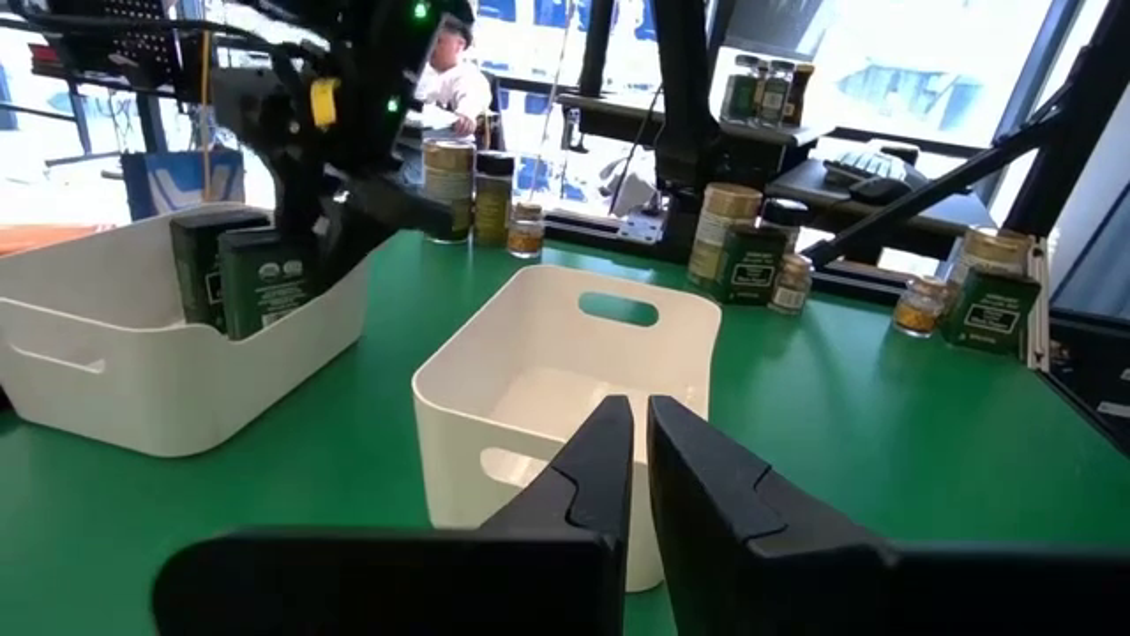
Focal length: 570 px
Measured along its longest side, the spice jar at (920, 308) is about 64 mm.
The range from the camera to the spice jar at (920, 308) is 590 mm.
